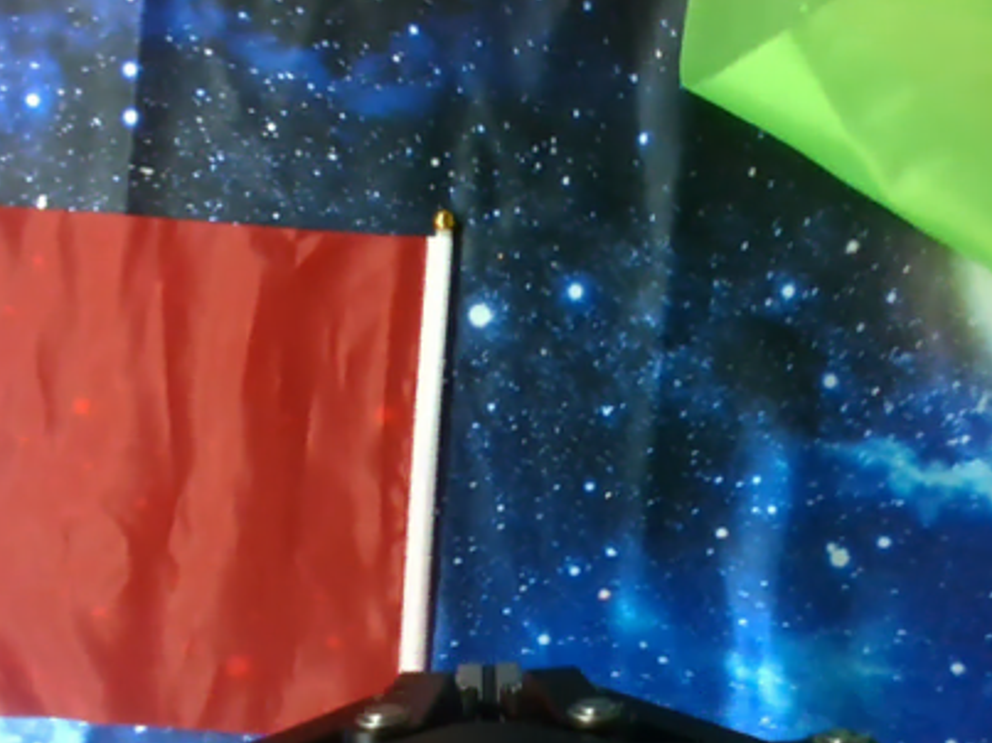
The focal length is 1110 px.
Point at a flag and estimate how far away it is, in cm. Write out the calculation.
Position in the image: (77, 426)
Opposite edges: (56, 713), (86, 215)
Span in pixels = √((86 - 56)² + (713 - 215)²) = 499 px
Real span ≈ 19.6 cm
Distance = focal length × real span / span in pixels = 1110 × 19.6 / 499 = 43.6 cm
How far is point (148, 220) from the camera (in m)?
0.43
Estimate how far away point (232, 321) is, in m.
0.43
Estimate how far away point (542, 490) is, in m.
0.43
